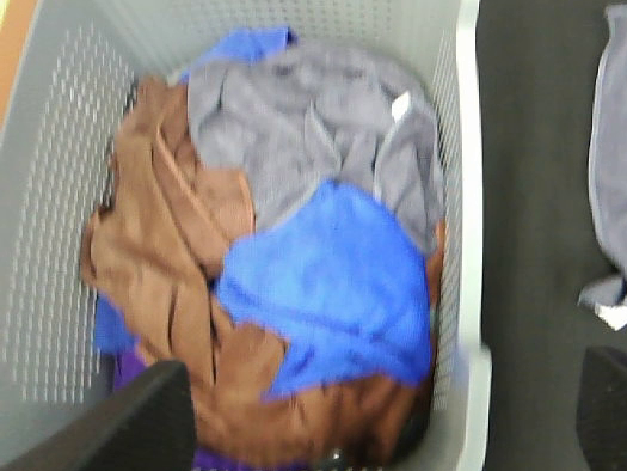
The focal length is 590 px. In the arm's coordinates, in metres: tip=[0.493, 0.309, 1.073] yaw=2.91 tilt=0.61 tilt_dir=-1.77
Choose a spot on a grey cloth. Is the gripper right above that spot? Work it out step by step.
Grey cloth: pixel (319, 111)
Where the gripper would land: (379, 392)
Gap right in the image: about -0.047 m
Gap up in the image: about 0.206 m
Image right, in the arm's axes = (cos(yaw), sin(yaw)) = (cos(2.91), sin(2.91)) = (-0.973, 0.230)
Image up, in the arm's axes = (-sin(yaw), cos(yaw)) = (-0.230, -0.973)
Move = gap right * image right + gap up * image up = -0.047 * (-0.973, 0.230) + 0.206 * (-0.230, -0.973) = (-0.002, -0.211) m
Target = tip + move = (0.493, 0.309) + (-0.002, -0.211) = (0.491, 0.098) m
Distance to move = sqrt((-0.002)^2 + (-0.211)^2) = 0.211 m
Lined up (within 0.02 m)? 0.211 >= 0.02, so no
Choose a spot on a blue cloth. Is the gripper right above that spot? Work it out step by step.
Blue cloth: pixel (332, 279)
Where the gripper would land: (379, 392)
Gap right in the image: about -0.032 m
Gap up in the image: about 0.075 m
Image right, in the arm's axes = (cos(yaw), sin(yaw)) = (cos(2.91), sin(2.91)) = (-0.973, 0.230)
Image up, in the arm's axes = (-sin(yaw), cos(yaw)) = (-0.230, -0.973)
Move = gap right * image right + gap up * image up = -0.032 * (-0.973, 0.230) + 0.075 * (-0.230, -0.973) = (0.014, -0.080) m
Target = tip + move = (0.493, 0.309) + (0.014, -0.080) = (0.507, 0.229) m
Distance to move = sqrt(0.014^2 + (-0.080)^2) = 0.081 m
Lined up (within 0.02 m)? 0.081 >= 0.02, so no
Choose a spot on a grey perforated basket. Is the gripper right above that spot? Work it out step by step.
Grey perforated basket: pixel (102, 32)
Where the gripper would land: (379, 392)
Gap right in the image: about -0.197 m
Gap up in the image: about 0.243 m
Image right, in the arm's axes = (cos(yaw), sin(yaw)) = (cos(2.91), sin(2.91)) = (-0.973, 0.230)
Image up, in the arm's axes = (-sin(yaw), cos(yaw)) = (-0.230, -0.973)
Move = gap right * image right + gap up * image up = -0.197 * (-0.973, 0.230) + 0.243 * (-0.230, -0.973) = (0.136, -0.282) m
Target = tip + move = (0.493, 0.309) + (0.136, -0.282) = (0.629, 0.027) m
Distance to move = sqrt(0.136^2 + (-0.282)^2) = 0.313 m
Lined up (within 0.02 m)? 0.313 >= 0.02, so no
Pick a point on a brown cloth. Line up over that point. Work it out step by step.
Brown cloth: pixel (155, 245)
Where the gripper would land: (379, 392)
Gap right in the image: about -0.155 m
Gap up in the image: about 0.097 m
Image right, in the arm's axes = (cos(yaw), sin(yaw)) = (cos(2.91), sin(2.91)) = (-0.973, 0.230)
Image up, in the arm's axes = (-sin(yaw), cos(yaw)) = (-0.230, -0.973)
Move = gap right * image right + gap up * image up = -0.155 * (-0.973, 0.230) + 0.097 * (-0.230, -0.973) = (0.129, -0.130) m
Target = tip + move = (0.493, 0.309) + (0.129, -0.130) = (0.622, 0.179) m
Distance to move = sqrt(0.129^2 + (-0.130)^2) = 0.183 m
Lined up before moving (within 0.02 m)? 0.183 >= 0.02, so no
